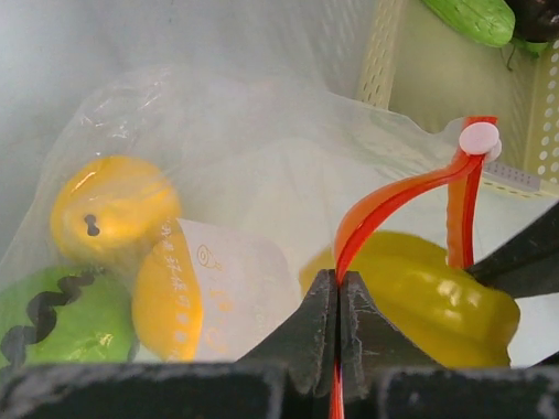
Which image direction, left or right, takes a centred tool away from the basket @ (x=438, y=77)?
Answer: Left.
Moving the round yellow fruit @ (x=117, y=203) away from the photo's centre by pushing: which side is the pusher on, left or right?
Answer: Right.
